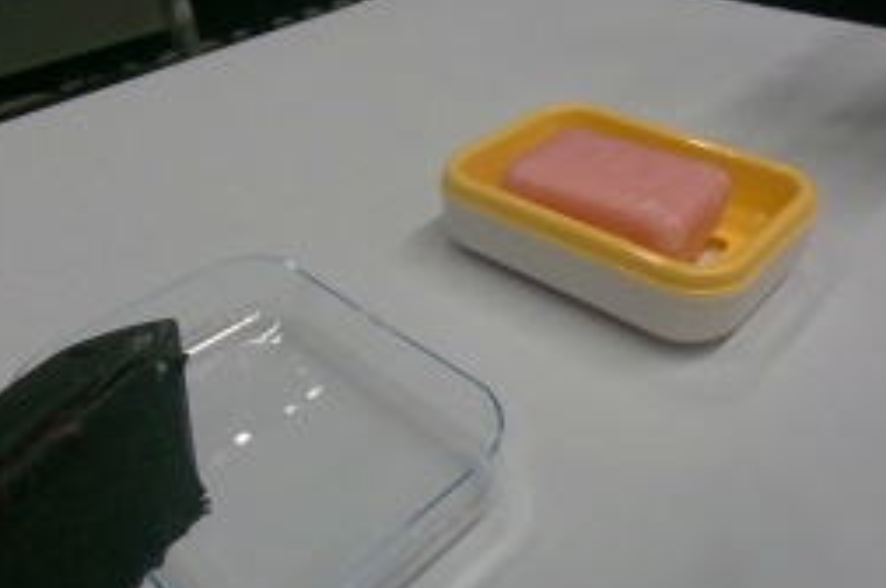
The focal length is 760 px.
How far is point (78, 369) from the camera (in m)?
0.07
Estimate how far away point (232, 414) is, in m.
0.25
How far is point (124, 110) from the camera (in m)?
0.45
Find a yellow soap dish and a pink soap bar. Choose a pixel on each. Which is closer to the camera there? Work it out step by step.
Yellow soap dish: pixel (688, 299), depth ≈ 24.9 cm
Pink soap bar: pixel (635, 190), depth ≈ 27.4 cm
Compare the depths: 24.9 < 27.4
Closer: yellow soap dish
